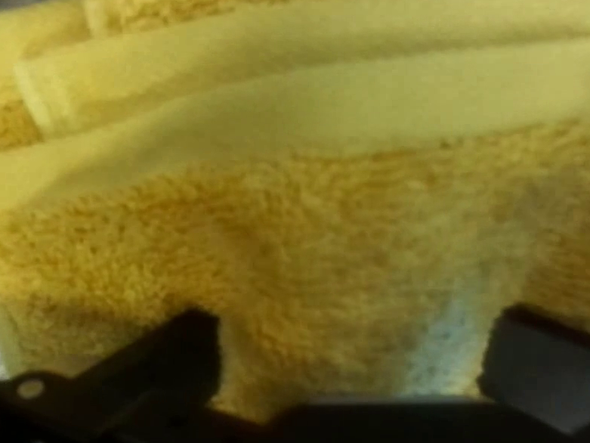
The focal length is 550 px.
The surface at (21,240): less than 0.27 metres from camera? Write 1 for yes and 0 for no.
1
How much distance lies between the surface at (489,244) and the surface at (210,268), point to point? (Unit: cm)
6.6 centimetres.
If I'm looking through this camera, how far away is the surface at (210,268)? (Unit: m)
0.131 metres.
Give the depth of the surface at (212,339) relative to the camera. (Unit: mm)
130 millimetres.
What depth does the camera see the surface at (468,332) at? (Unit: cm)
14.5 centimetres.
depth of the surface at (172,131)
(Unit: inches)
4.8 inches.
